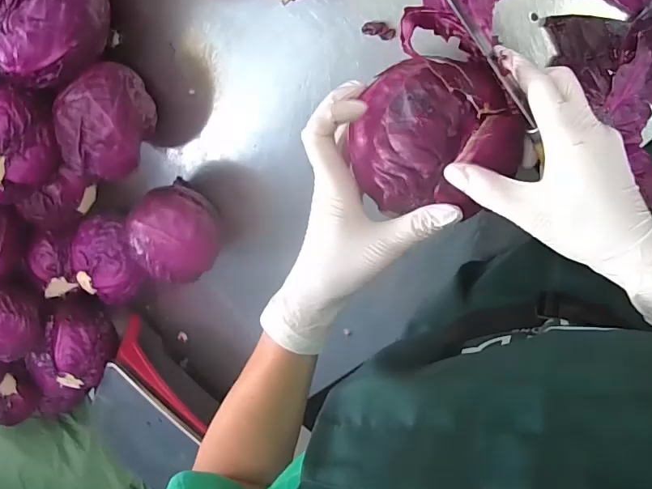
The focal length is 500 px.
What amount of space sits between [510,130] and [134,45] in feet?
1.303

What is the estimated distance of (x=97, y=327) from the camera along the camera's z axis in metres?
0.587

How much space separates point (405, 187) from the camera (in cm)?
29.8

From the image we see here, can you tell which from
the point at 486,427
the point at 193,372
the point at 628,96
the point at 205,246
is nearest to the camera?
the point at 486,427

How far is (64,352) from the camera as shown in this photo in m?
0.546

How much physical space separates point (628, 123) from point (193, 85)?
39.9cm

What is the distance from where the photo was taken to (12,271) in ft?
1.733

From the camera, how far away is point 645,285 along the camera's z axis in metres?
0.240

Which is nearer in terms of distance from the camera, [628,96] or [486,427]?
[486,427]

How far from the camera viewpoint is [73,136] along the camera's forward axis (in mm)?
408

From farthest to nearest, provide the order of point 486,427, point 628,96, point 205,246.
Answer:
point 205,246
point 628,96
point 486,427

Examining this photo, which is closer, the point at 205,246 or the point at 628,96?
the point at 628,96

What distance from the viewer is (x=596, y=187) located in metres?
0.245

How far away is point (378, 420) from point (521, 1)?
0.302 m

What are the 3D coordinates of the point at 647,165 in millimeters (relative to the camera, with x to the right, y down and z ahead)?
(250, -57, 327)

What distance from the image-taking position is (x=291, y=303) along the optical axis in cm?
33.4

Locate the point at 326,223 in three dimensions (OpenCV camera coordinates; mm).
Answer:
(0, -14, 326)

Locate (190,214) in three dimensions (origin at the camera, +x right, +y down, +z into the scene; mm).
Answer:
(-128, -27, 459)

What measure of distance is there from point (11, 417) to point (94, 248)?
0.350 m

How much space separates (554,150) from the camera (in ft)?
0.825

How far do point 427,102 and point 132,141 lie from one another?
0.299 metres

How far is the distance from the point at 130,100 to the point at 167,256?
0.150 meters
